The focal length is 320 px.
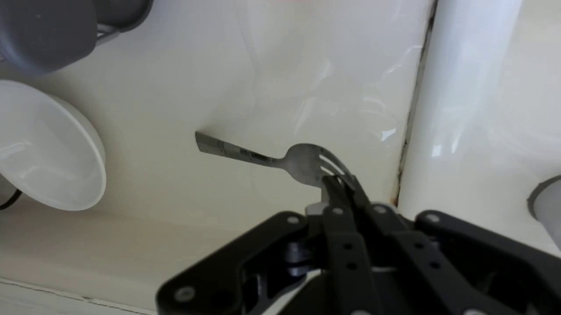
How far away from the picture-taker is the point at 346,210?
126mm

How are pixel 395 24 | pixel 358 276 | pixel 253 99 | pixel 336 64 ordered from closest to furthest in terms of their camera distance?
pixel 358 276
pixel 395 24
pixel 336 64
pixel 253 99

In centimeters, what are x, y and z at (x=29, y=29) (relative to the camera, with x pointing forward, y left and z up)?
(13.0, 10.2, 5.2)

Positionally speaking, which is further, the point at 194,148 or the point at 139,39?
the point at 194,148

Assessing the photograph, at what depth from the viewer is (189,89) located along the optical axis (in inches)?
10.40

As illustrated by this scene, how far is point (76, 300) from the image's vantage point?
0.300m

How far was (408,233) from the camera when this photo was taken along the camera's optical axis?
104 mm

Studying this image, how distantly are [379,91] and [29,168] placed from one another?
1.140 ft

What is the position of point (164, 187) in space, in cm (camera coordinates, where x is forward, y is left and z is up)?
(32.7, 12.0, -2.8)

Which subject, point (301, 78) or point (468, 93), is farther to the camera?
point (301, 78)

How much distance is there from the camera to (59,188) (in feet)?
1.092

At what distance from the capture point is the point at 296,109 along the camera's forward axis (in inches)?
9.90

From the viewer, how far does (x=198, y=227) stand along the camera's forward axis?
34.3 cm

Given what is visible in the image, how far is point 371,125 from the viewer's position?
24.3 centimetres

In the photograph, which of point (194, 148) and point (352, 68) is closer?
point (352, 68)

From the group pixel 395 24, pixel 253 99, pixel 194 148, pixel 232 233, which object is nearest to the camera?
pixel 395 24

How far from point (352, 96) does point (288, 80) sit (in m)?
0.048

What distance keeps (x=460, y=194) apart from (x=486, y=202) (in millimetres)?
19

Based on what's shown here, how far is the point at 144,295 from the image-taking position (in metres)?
0.297

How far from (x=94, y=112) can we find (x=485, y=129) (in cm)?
32.1

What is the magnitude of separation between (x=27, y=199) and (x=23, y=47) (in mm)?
333

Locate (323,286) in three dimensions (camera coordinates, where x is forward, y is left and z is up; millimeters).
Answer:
(88, -11, -35)

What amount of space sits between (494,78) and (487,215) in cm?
10.7
